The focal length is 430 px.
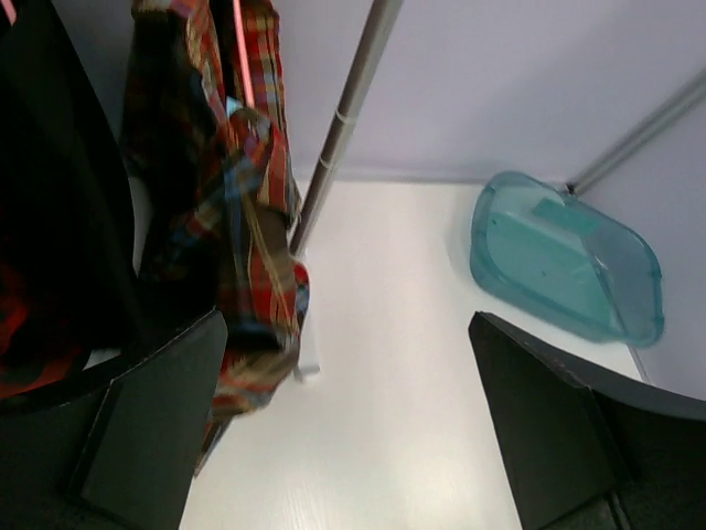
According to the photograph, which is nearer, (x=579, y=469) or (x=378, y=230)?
(x=579, y=469)

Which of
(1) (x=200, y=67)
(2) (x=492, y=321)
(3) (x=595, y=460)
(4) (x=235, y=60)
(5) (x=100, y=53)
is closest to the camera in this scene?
(3) (x=595, y=460)

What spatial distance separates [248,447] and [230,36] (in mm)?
451

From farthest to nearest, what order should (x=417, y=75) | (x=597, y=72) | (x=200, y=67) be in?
(x=597, y=72) → (x=417, y=75) → (x=200, y=67)

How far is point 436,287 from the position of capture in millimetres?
719

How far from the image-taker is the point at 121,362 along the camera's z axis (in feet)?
0.319

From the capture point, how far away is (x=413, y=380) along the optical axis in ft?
2.082

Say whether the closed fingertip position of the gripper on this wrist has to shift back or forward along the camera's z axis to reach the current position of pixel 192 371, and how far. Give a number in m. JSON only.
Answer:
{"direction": "back", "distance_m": 0.031}

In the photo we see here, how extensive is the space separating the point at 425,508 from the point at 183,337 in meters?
0.554

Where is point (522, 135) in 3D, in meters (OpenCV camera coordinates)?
(0.307, -0.245, 0.783)

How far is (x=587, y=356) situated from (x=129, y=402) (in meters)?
0.817

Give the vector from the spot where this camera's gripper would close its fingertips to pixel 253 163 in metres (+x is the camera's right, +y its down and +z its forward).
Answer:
(-0.060, -0.083, 0.113)

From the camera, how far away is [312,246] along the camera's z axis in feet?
2.247

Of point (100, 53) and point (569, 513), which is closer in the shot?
point (569, 513)

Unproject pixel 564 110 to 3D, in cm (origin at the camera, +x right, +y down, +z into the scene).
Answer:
(36.6, -27.5, 74.4)

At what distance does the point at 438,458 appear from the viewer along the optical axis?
59.5 cm

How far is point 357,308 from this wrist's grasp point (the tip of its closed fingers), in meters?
0.513

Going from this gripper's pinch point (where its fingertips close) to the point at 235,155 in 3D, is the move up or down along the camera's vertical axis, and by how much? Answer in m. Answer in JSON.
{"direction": "up", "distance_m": 0.092}

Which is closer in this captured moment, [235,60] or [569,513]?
[569,513]

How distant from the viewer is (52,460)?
64 mm

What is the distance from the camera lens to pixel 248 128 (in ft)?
0.851

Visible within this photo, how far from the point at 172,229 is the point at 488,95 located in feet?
1.711

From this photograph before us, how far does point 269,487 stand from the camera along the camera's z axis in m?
0.520

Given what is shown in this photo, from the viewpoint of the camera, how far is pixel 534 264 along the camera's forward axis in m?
0.807

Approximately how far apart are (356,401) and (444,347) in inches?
6.64

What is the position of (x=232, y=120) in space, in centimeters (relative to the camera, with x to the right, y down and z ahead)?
(-7.6, -9.2, 26.6)

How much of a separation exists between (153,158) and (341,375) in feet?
1.311
